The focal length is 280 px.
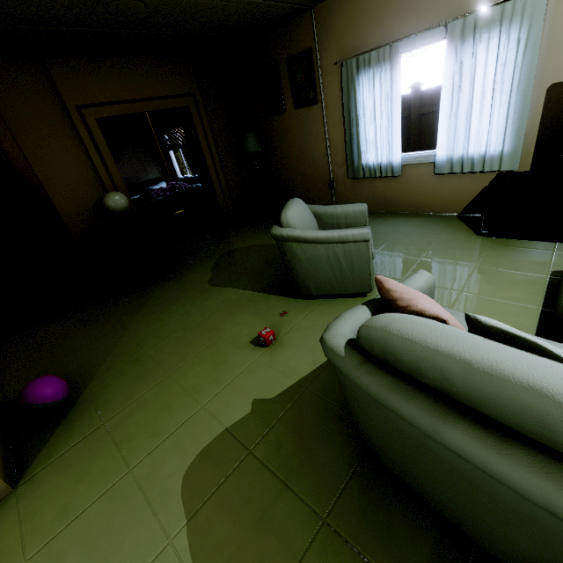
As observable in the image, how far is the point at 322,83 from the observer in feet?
13.8

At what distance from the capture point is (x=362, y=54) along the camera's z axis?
3.62 meters

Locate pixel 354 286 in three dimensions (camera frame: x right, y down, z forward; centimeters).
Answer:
(65, 4, 253)

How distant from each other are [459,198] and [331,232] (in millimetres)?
2528

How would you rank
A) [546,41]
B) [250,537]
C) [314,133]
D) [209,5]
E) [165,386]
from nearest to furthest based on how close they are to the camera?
[250,537] < [165,386] < [546,41] < [209,5] < [314,133]

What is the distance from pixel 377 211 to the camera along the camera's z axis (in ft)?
15.1

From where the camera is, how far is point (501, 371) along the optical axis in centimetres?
70

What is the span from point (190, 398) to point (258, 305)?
1117 millimetres

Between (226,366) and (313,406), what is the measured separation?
2.56ft

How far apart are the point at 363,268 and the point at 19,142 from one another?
4.29 metres

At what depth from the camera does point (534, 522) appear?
2.34 ft

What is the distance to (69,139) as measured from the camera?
3732mm

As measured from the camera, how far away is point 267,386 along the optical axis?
6.33 feet

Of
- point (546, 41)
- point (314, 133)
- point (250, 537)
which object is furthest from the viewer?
point (314, 133)

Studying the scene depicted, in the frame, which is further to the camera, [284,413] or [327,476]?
[284,413]

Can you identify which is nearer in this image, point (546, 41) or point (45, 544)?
point (45, 544)

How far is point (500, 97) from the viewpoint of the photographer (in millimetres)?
2988

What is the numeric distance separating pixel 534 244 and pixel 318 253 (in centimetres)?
223

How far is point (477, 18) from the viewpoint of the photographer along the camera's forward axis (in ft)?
9.26

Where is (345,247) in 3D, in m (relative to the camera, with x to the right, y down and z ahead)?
(0.53, -0.28, 2.33)

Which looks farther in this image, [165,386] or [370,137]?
[370,137]

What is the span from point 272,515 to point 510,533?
35.8 inches

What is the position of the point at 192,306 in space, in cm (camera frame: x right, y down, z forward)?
(-99, 28, 311)
